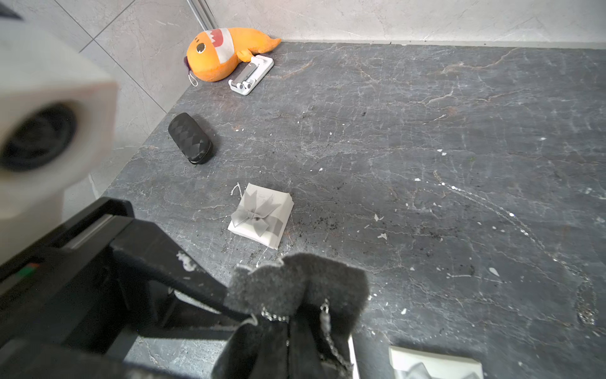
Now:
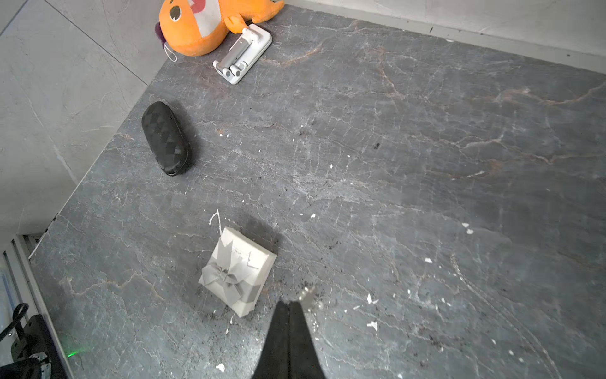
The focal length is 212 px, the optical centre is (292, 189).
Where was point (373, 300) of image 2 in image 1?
[379, 218]
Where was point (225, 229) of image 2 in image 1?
[249, 184]
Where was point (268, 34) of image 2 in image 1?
[271, 59]
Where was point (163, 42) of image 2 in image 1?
[188, 70]
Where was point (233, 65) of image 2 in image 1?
[245, 81]
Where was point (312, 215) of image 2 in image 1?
[320, 169]
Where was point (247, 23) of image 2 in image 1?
[254, 54]
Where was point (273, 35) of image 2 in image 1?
[274, 60]
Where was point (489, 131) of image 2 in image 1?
[443, 90]
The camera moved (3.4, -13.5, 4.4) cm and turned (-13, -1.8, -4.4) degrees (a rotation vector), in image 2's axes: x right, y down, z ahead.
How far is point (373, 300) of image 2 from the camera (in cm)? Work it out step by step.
Match in image 1: (379, 218)
Lens distortion: small, but non-square pixels can throw off triangulation
Depth: about 23.7 cm
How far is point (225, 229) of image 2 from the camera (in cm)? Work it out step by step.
Match in image 1: (249, 184)
Lens distortion: small
Without the rotation = (249, 184) rotated by (13, 1.8, 4.4) degrees = (257, 132)
Parallax in y = 132 - 229 = -97 px
Pixels from centre = 132 - 189 = -57 px
Depth = (focal length * move down - pixels from centre * move ahead) / parallax = (212 * (-13.5) - (-57) * 4.4) / (-97) = (-2862 - (-250.8)) / (-97) = -2611.2 / (-97) = 26.9 cm
